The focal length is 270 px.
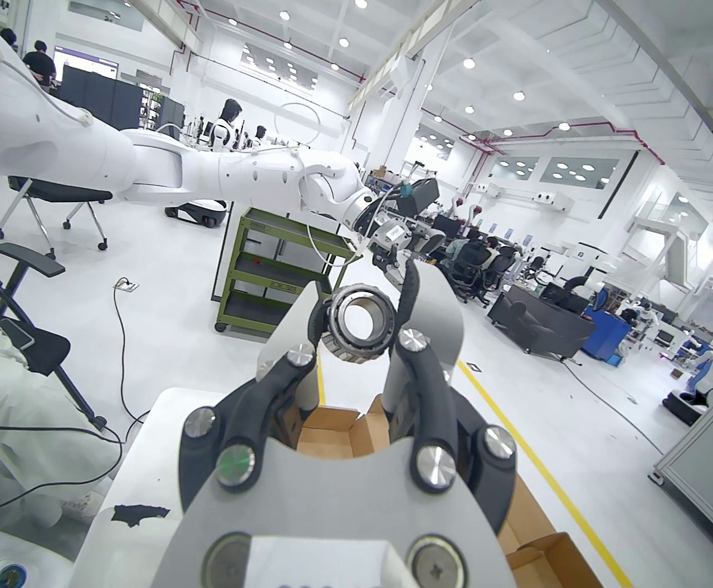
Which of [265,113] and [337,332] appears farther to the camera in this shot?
[265,113]

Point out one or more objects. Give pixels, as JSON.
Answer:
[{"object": "bearing ring", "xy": [344, 348]}]

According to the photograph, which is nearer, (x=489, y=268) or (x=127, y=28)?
(x=489, y=268)

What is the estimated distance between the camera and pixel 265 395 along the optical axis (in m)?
0.07

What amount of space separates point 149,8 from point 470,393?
783.0cm

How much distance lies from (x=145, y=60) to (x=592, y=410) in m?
8.96

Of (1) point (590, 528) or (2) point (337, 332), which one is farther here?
(1) point (590, 528)

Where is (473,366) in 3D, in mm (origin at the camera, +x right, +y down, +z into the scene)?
(1111, 749, 2357)

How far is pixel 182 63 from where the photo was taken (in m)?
5.47

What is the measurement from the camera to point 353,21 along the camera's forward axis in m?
4.22

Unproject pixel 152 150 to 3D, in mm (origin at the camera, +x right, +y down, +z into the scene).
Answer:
(-310, -210, 402)

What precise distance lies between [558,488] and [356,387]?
1304 mm

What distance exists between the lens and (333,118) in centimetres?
617.8

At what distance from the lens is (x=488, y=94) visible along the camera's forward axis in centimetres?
475.4

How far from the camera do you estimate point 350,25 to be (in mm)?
4350

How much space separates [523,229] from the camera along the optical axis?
5.55 meters

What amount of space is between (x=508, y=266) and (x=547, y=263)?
510mm

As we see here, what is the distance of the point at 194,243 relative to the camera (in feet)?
8.46
